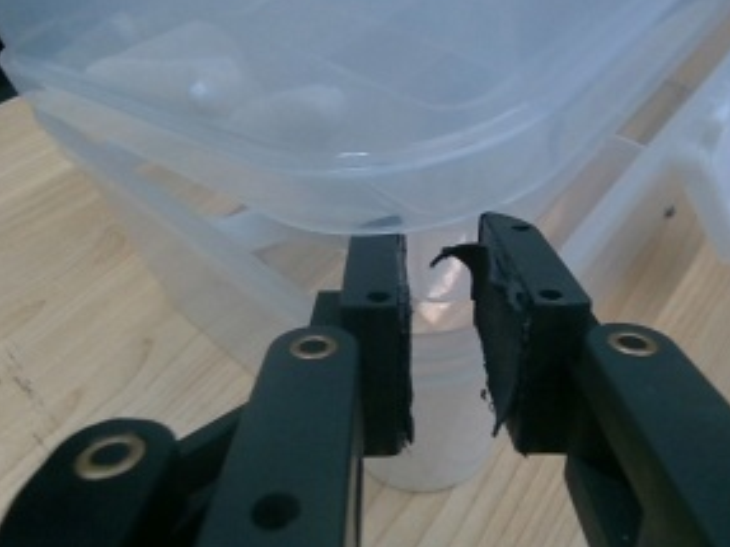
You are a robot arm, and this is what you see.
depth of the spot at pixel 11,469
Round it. approximately 0.22 metres
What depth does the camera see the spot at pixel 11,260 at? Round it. approximately 0.29 metres
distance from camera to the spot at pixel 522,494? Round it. approximately 0.19 metres
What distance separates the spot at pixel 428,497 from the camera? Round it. approximately 0.19 metres
